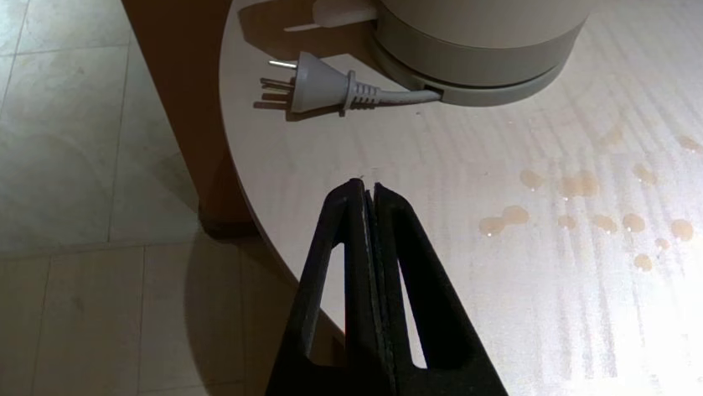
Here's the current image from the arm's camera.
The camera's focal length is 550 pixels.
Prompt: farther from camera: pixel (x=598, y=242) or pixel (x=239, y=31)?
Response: It would be pixel (x=239, y=31).

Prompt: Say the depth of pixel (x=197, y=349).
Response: Estimated at 100.3 cm.

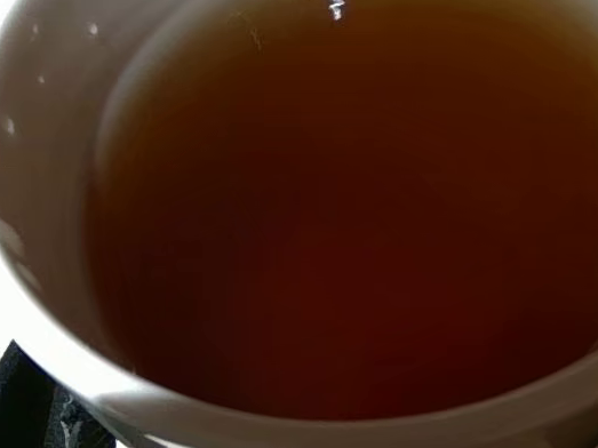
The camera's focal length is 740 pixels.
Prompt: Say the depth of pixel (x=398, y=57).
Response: Estimated at 9.9 cm.

